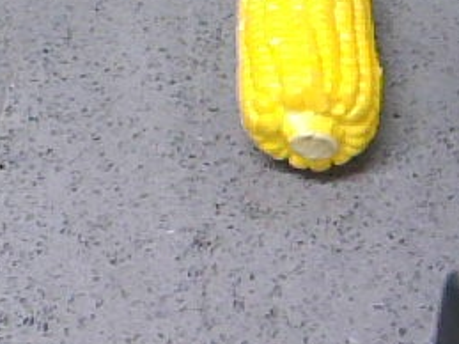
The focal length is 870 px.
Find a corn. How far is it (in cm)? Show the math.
Pixel: (307, 43)
Endpoints: (240, 6), (369, 2)
Span in the image = sqrt((369 - 240)^2 + (6 - 2)^2) = 129 px
Physical span: about 4.7 cm
Distance = focal length * physical span / span in the image = 870 * 4.7 / 129 = 31.7 cm
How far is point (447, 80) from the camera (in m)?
0.348
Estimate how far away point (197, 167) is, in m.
0.326
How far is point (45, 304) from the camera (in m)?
0.294
